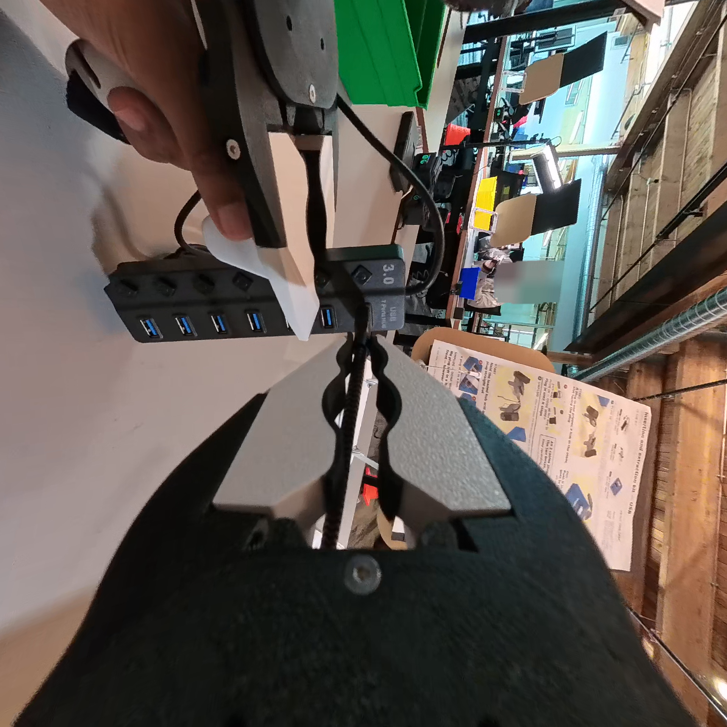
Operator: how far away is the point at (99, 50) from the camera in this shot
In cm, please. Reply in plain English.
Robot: Looking through the camera, the point at (99, 50) is about 11.5 centimetres away.
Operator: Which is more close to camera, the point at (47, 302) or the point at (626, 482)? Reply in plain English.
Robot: The point at (47, 302) and the point at (626, 482) differ in depth, and the closer of them is the point at (47, 302).
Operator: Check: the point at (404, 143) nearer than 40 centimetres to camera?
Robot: no
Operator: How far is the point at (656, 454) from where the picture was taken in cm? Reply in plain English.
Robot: The depth of the point at (656, 454) is 436.9 centimetres.
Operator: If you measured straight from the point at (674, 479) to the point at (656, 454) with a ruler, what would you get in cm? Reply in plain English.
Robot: The distance separating the point at (674, 479) and the point at (656, 454) is roughly 125.2 centimetres.
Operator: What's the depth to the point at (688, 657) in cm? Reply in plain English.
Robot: The point at (688, 657) has a depth from the camera of 302.2 centimetres.
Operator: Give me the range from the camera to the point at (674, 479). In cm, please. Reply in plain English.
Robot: From the viewpoint of this photo, the point at (674, 479) is 336.8 centimetres away.
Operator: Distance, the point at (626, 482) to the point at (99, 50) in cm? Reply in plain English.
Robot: The actual distance between the point at (626, 482) and the point at (99, 50) is close to 75.4 centimetres.
